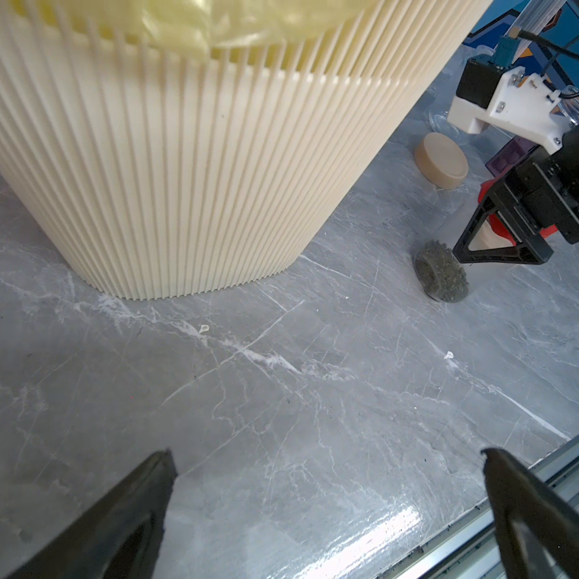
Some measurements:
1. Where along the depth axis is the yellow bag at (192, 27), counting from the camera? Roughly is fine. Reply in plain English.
As far as I can tell, the yellow bag at (192, 27) is 9 cm from the camera.
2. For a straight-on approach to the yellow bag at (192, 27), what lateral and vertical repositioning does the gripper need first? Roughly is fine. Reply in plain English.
The sideways and vertical offset from the gripper's axis to the yellow bag at (192, 27) is 4 cm to the left and 11 cm up.
